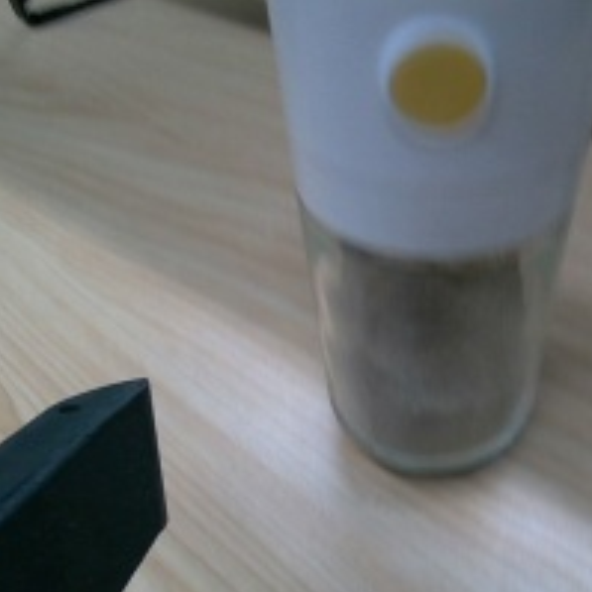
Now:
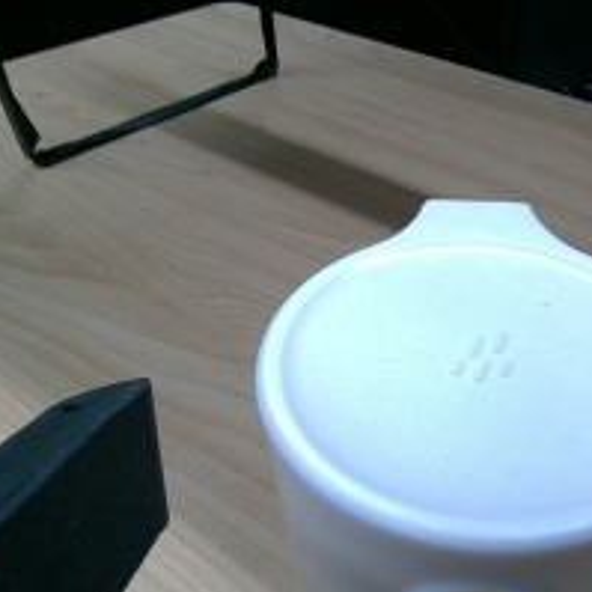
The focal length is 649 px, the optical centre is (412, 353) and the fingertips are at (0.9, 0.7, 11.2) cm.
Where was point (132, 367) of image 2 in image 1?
[140, 182]
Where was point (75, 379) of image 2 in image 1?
[88, 192]
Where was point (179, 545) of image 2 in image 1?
[191, 309]
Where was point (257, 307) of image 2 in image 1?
[252, 132]
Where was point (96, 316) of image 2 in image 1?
[101, 144]
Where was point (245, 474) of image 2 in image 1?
[248, 254]
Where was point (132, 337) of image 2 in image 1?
[137, 159]
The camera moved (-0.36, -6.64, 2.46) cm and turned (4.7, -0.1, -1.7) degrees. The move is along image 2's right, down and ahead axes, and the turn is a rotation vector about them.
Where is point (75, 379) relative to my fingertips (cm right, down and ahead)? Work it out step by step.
Same point in image 1: (88, 192)
Lens distortion: small
Without the rotation = (88, 192) rotated by (-4.7, 0.1, 1.7) degrees = (99, 238)
Parallax in y = 238 - 379 = -141 px
Pixels from centre = 238 - 353 = -115 px
Depth = (focal length × move down - pixels from centre × move ahead) / parallax = (649 × (-6.64) - (-115) × 2.46) / (-141) = (-4309.36 - (-282.9)) / (-141) = -4026.46 / (-141) = 28.6 cm
Right of the camera = (x - centre x) × depth / focal length = (75 - 412) × 28.6 / 649 = -14.9 cm
Down from the camera = (y - centre y) × depth / focal length = (379 - 353) × 28.6 / 649 = 1.1 cm
From the fingertips = (right, down, depth) - fingertips = (-14.9, 1.1, 28.6) - (0.9, 0.7, 11.2) = (-15.8, 0.4, 17.4) cm
Would the fingertips close on that exact spot? no
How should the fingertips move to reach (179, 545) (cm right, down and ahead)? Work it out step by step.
Same point in image 1: (191, 309)
Lens distortion: small
Without the rotation = (191, 309) rotated by (-4.7, 0.1, 1.7) degrees = (193, 356)
Parallax in y = 356 - 545 = -189 px
Pixels from centre = 356 - 353 = 3 px
Depth = (focal length × move down - pixels from centre × move ahead) / parallax = (649 × (-6.64) - 3 × 2.46) / (-189) = (-4309.36 - 7.38) / (-189) = -4316.74 / (-189) = 22.8 cm
Right of the camera = (x - centre x) × depth / focal length = (179 - 412) × 22.8 / 649 = -8.2 cm
Down from the camera = (y - centre y) × depth / focal length = (545 - 353) × 22.8 / 649 = 6.7 cm
From the fingertips = (right, down, depth) - fingertips = (-8.2, 6.7, 22.8) - (0.9, 0.7, 11.2) = (-9.1, 6.0, 11.6) cm
Would the fingertips close on that exact spot? no
